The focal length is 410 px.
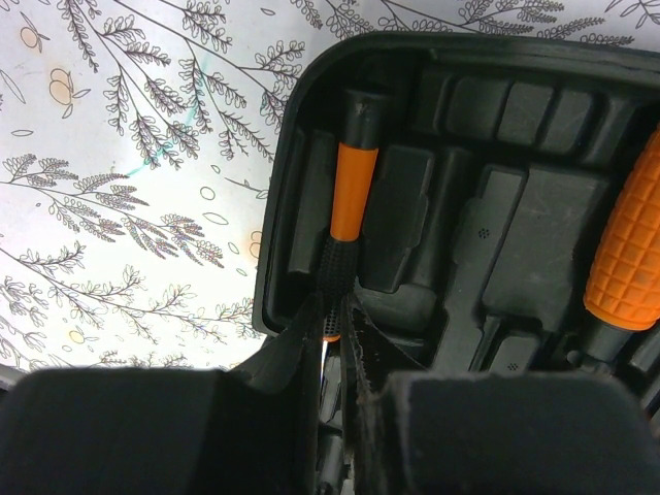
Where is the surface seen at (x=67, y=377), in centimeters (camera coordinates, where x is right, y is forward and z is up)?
(-2.3, 3.4, -1.1)

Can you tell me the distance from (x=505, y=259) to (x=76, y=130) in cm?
17.4

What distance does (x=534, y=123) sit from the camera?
0.125m

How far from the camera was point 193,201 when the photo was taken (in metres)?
0.170

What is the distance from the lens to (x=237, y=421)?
0.109 ft

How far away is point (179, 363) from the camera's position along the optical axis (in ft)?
0.715

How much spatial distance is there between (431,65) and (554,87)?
0.122 ft

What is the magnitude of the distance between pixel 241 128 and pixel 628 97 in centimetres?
12.4

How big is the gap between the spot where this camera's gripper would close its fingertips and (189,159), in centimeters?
8.1

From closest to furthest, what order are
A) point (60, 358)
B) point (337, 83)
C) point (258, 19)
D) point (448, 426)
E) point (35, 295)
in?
1. point (448, 426)
2. point (337, 83)
3. point (258, 19)
4. point (35, 295)
5. point (60, 358)

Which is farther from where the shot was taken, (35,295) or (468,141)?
(35,295)

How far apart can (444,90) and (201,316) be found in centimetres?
14.9

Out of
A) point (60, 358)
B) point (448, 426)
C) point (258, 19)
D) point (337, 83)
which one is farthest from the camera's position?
point (60, 358)

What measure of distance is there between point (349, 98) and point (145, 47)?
0.085 m

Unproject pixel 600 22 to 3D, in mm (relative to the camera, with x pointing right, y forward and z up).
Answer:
(79, 118, 68)

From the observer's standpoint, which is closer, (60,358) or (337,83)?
(337,83)

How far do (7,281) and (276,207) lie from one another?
0.178m

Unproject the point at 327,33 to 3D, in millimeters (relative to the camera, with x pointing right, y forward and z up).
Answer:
(-2, 132, 72)

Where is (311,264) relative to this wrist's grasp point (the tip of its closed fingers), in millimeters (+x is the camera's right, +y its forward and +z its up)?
(-7, -6, 14)

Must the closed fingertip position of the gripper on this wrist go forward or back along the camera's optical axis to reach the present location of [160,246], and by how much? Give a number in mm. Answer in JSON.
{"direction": "forward", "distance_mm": 35}

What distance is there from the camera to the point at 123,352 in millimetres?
222

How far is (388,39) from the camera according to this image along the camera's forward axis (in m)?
0.101

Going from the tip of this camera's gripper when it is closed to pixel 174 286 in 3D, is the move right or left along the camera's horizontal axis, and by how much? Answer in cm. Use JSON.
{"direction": "left", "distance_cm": 7.6}

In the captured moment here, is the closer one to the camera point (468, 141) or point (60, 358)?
point (468, 141)

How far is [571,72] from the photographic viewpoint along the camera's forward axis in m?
0.101

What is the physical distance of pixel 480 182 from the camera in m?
0.122

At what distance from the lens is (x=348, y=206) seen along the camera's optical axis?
0.126 m
